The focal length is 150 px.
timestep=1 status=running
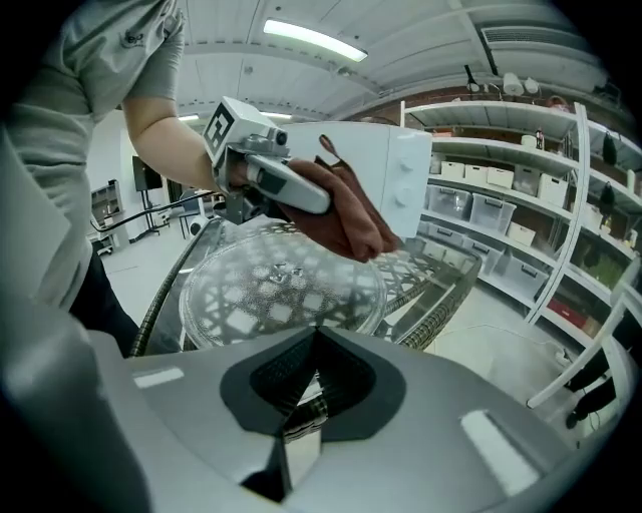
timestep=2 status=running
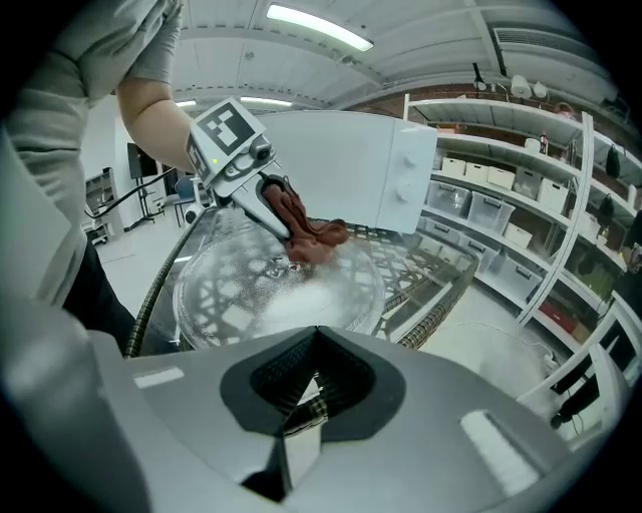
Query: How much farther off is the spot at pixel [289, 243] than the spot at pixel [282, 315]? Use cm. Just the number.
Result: 6.8
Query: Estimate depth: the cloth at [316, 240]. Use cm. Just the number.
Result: 21.2
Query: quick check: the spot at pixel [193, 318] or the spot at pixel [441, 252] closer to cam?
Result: spot at pixel [193, 318]
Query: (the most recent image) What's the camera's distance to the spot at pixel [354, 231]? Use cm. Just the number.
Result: 38.0
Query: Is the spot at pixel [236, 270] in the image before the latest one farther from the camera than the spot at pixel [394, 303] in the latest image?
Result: yes
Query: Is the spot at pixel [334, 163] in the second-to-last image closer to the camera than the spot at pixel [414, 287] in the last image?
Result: no
